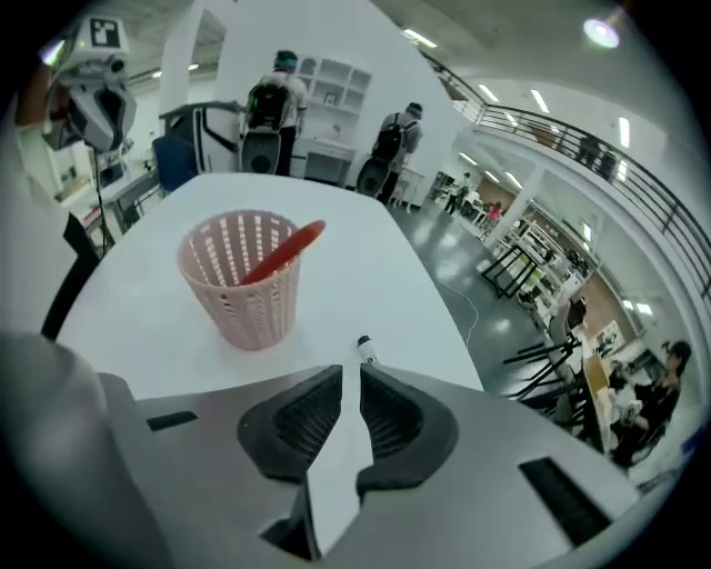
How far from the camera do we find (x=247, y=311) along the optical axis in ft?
0.337

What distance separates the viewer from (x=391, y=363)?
0.597 feet

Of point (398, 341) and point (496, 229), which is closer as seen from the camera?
point (398, 341)

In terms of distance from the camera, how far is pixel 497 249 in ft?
10.999

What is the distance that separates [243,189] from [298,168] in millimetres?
1915

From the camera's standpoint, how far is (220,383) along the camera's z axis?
11.5 centimetres

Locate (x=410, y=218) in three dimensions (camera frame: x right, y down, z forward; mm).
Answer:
(1076, -1139, 2867)

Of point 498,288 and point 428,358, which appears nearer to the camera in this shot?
point 428,358

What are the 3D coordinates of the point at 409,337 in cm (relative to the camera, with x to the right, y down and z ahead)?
(7.9, 7.6, 21.5)

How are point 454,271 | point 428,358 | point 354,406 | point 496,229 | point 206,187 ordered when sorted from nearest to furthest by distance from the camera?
point 354,406, point 428,358, point 206,187, point 454,271, point 496,229

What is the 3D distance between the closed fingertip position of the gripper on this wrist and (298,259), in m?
0.075

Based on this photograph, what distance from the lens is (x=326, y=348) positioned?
0.174 metres

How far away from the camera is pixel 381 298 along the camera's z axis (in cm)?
24.9

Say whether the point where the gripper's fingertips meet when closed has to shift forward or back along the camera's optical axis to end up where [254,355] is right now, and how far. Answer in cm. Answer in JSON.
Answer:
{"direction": "forward", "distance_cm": 3.8}

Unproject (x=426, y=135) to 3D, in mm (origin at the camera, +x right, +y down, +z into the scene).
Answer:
(1292, -2524, 2229)

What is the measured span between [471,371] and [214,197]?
0.607 metres

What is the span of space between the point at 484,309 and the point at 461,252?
129.0 centimetres

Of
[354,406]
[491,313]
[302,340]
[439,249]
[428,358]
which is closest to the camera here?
[354,406]

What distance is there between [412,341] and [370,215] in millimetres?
357

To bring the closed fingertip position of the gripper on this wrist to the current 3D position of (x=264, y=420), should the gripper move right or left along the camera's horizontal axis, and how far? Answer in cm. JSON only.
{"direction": "left", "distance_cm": 2.9}

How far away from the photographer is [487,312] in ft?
5.406

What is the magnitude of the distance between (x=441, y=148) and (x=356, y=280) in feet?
12.336

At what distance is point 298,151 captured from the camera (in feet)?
5.753

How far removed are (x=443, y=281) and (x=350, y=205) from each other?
5.580ft

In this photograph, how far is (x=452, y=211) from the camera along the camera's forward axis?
4473 millimetres

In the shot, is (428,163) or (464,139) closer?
(428,163)

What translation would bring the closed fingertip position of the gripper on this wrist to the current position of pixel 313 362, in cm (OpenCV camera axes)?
(-3.1, 3.0, 5.3)
